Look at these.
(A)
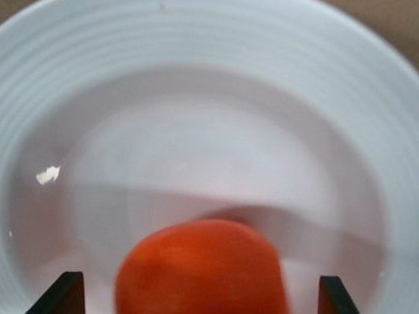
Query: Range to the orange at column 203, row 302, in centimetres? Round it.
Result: Roughly 14 cm
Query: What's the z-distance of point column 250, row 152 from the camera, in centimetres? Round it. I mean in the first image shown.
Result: Roughly 16 cm
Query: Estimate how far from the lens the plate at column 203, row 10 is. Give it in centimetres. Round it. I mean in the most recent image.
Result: Roughly 12 cm
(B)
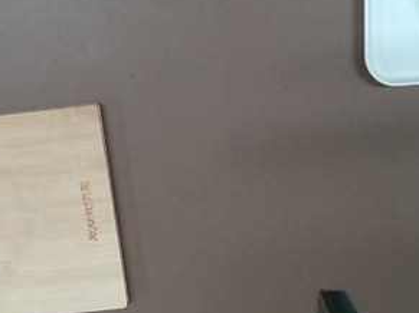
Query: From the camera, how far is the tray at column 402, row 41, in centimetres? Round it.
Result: Roughly 60 cm
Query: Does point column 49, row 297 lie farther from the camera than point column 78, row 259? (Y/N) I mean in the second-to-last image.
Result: N
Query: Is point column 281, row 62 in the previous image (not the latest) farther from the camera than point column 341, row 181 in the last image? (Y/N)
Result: N
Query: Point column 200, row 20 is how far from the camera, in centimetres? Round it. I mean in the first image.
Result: Roughly 12 cm
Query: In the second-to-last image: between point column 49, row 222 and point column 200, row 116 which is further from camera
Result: Point column 49, row 222
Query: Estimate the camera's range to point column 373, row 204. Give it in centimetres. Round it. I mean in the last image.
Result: Roughly 65 cm
